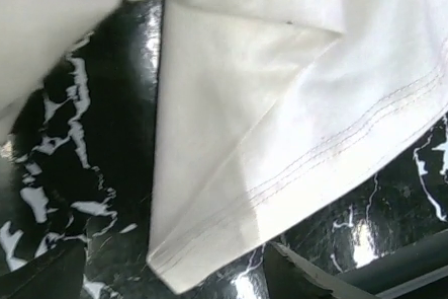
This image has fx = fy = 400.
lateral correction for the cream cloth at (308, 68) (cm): right by 4.8
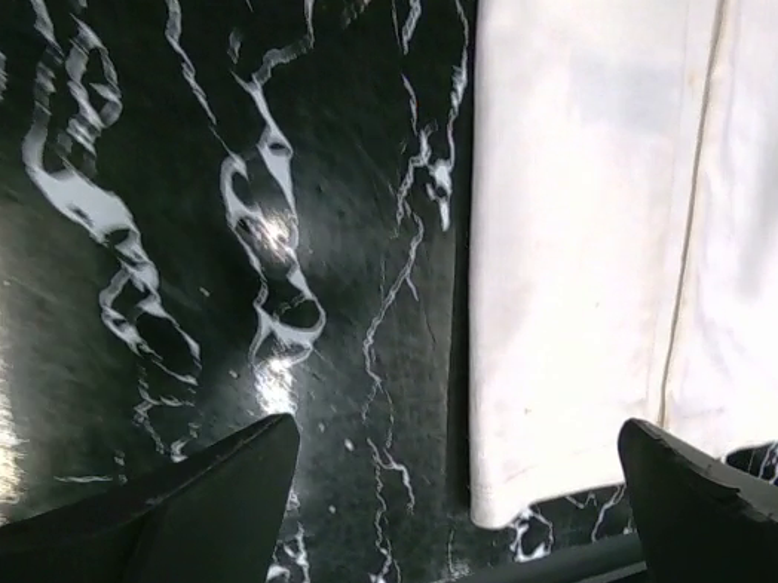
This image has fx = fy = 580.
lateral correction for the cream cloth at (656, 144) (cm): right by 9.5
